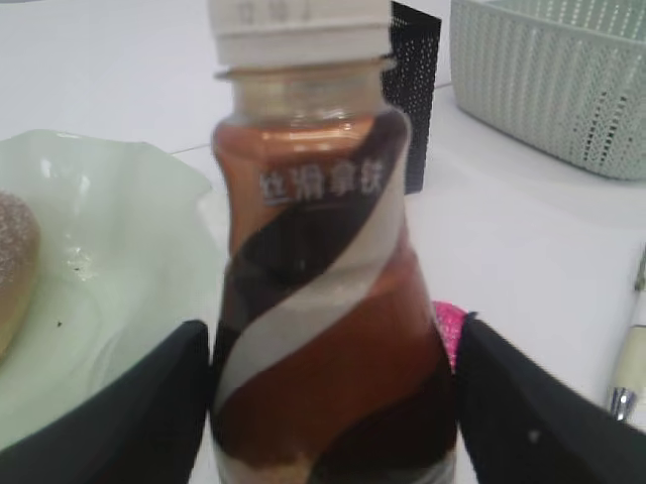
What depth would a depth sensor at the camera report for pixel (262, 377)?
0.091 m
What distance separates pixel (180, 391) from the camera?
0.097 m
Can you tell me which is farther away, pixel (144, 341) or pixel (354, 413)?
pixel (144, 341)
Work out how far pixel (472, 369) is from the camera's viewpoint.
0.106 m
